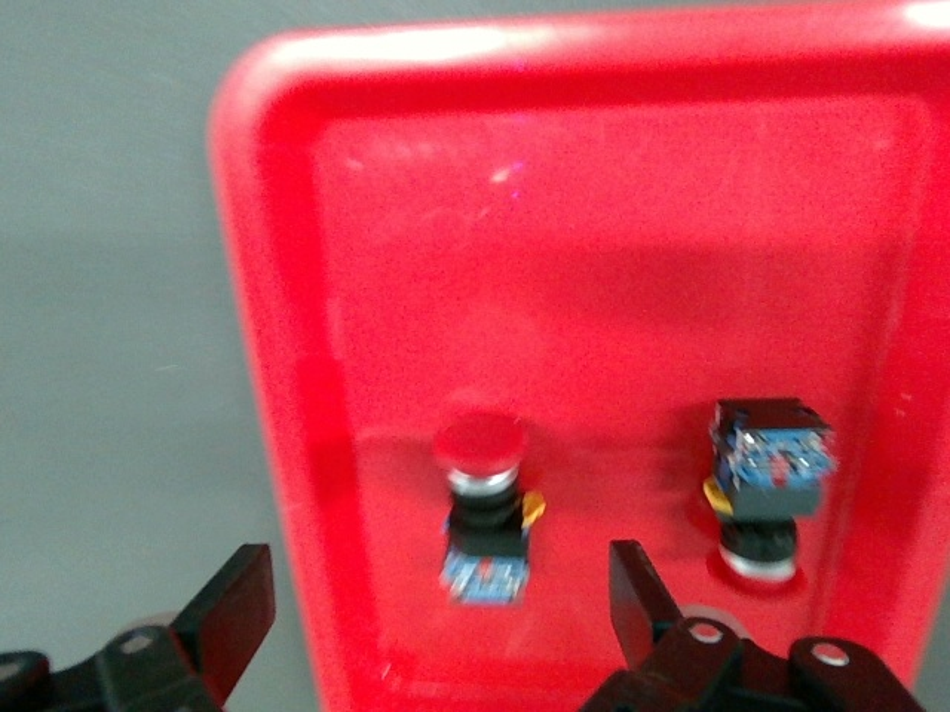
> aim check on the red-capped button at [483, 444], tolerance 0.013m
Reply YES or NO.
NO
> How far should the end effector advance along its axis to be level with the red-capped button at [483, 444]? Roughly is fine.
~0.08m
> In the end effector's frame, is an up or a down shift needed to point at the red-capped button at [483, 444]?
up
